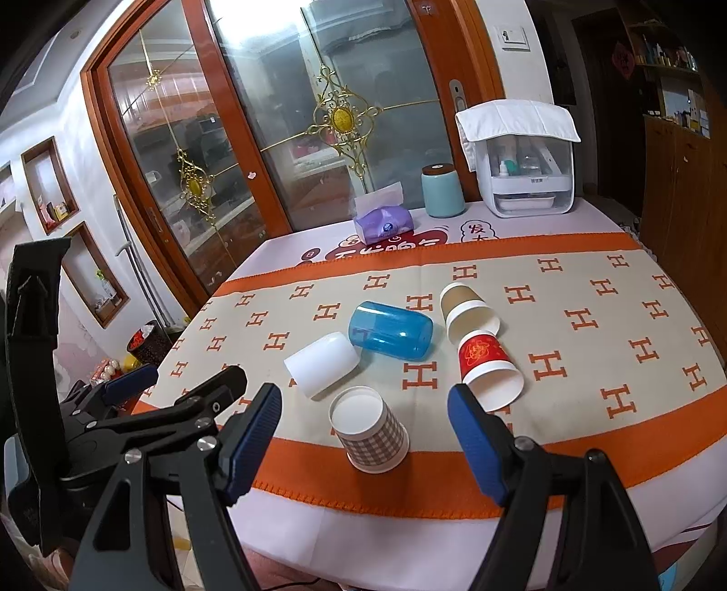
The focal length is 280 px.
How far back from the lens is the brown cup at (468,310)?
Around 32.3cm.

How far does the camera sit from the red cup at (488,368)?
Close to 25.1cm.

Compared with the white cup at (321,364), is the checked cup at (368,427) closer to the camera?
Yes

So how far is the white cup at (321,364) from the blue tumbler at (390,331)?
That's roughly 9.9cm.

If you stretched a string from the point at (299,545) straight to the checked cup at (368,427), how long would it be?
Close to 16.7cm.

